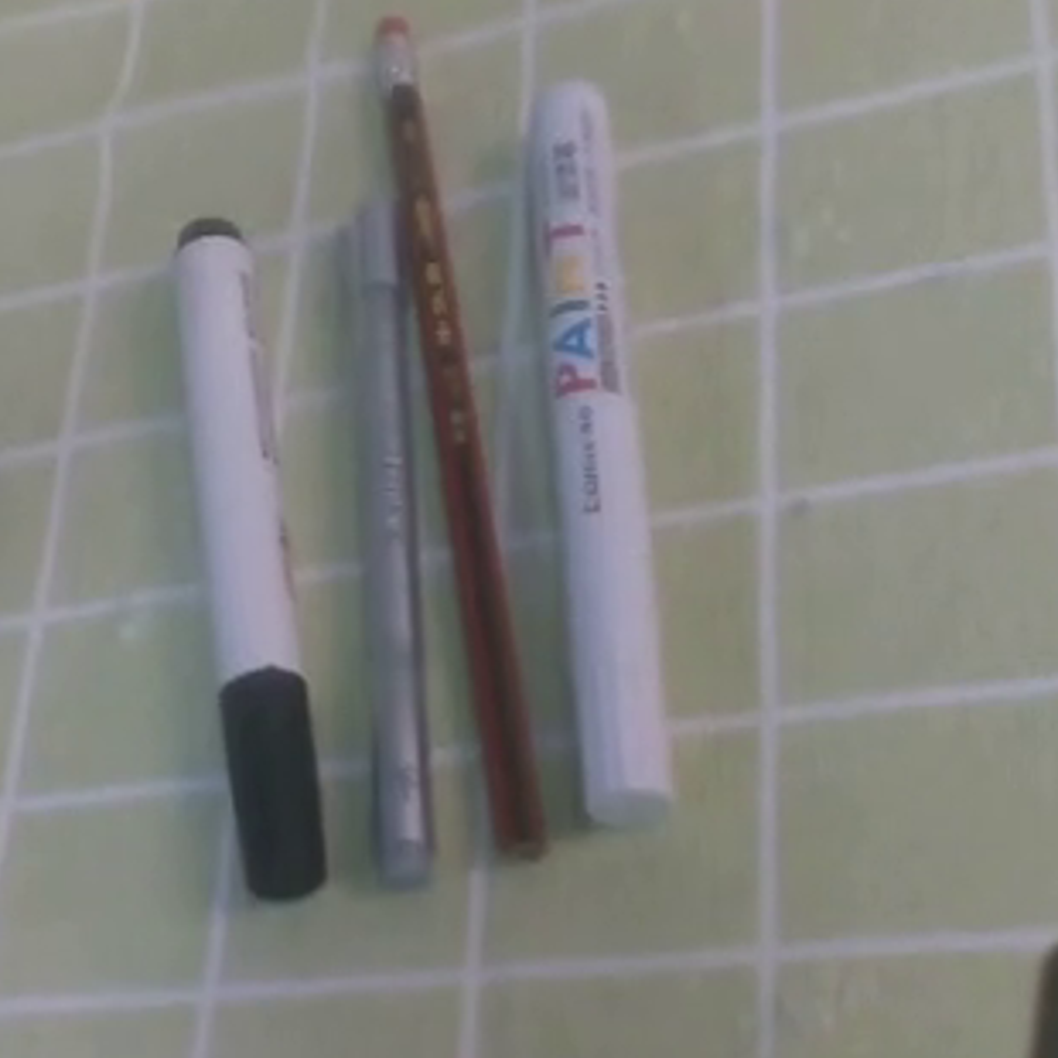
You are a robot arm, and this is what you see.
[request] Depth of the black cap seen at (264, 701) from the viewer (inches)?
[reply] 13.9 inches.
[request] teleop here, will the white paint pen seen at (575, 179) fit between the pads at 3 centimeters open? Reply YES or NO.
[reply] YES.
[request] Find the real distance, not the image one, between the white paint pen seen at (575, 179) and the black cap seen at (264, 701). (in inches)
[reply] 4.4 inches.
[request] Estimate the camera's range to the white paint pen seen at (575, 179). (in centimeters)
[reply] 37.4 centimeters.
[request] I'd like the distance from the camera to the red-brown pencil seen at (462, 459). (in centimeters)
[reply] 37.1 centimeters.
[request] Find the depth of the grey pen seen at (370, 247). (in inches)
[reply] 15.7 inches.
